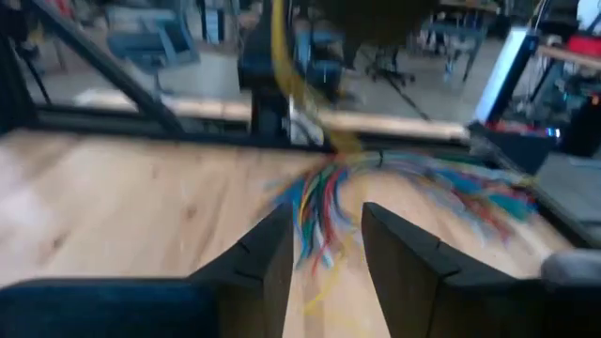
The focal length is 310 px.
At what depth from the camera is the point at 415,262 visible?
6.6cm

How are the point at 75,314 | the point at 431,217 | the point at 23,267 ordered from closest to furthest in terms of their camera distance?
the point at 75,314 → the point at 23,267 → the point at 431,217

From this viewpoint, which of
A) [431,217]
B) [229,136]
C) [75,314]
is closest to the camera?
[75,314]

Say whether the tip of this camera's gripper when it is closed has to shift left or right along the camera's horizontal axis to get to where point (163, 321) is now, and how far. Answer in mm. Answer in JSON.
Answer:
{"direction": "left", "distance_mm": 26}

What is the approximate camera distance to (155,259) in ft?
0.883

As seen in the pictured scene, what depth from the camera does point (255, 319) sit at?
53 millimetres

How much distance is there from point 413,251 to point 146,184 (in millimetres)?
357

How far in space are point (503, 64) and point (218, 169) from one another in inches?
85.42

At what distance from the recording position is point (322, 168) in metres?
0.397

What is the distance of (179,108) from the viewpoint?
1.840 ft

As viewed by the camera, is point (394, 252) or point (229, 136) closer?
point (394, 252)

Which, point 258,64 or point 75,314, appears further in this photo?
point 258,64

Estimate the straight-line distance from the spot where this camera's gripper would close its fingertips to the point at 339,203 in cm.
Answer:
26.1

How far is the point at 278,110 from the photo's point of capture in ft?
1.448

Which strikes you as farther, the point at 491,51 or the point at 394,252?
the point at 491,51

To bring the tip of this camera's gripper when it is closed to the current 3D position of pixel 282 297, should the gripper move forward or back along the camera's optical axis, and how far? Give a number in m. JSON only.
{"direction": "back", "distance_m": 0.028}

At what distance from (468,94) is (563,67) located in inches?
38.73

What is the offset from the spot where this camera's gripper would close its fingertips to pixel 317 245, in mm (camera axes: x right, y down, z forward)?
(8, 59, 190)

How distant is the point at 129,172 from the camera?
378mm

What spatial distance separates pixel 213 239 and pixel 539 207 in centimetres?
40.3

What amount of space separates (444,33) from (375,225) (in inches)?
190.68

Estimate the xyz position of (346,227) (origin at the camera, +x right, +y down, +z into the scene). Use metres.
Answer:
(0.051, 0.065, 0.326)

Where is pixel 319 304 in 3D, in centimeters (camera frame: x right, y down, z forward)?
(1.7, 11.3, 24.8)

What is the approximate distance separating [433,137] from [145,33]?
79.60 inches

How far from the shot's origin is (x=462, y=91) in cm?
380.6

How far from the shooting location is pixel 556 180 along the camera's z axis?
2158mm

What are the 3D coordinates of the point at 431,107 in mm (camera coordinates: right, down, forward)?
(1386, -624, 3174)
